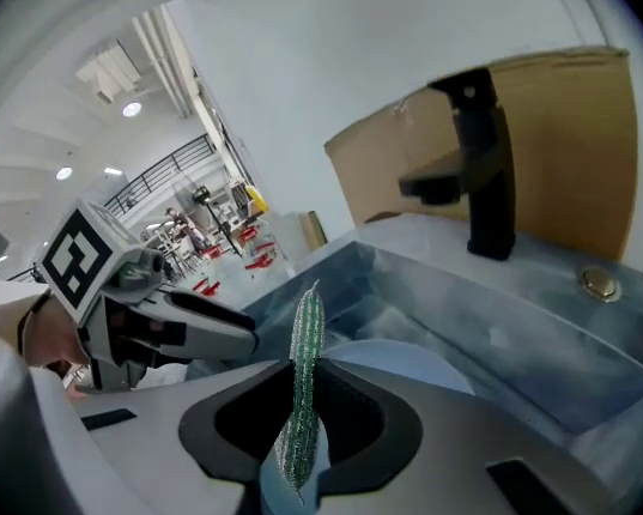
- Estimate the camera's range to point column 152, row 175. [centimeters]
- 300.8 centimeters
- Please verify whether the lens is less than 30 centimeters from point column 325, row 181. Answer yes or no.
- no
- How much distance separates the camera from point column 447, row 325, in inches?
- 8.1 inches
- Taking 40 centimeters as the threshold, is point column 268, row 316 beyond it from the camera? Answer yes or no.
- no
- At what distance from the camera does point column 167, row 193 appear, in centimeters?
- 327.8 centimeters
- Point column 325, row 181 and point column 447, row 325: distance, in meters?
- 0.555 meters
